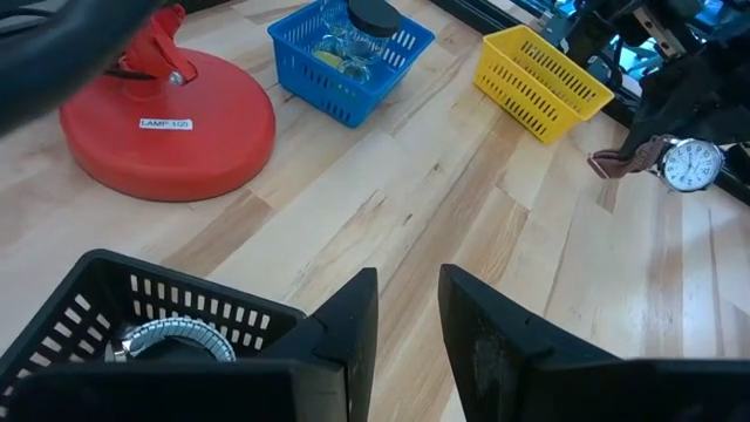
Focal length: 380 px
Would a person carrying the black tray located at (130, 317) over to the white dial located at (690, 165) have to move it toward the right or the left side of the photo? right
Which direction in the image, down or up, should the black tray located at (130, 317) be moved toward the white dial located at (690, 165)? up
